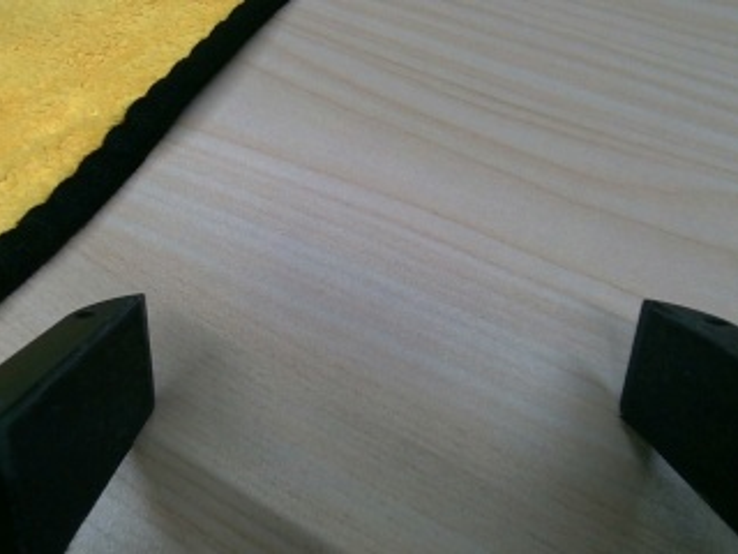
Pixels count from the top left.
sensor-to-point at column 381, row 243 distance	113 millimeters
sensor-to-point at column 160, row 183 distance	118 millimeters
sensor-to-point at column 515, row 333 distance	105 millimeters
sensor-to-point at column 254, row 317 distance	103 millimeters
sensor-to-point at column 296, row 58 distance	141 millimeters
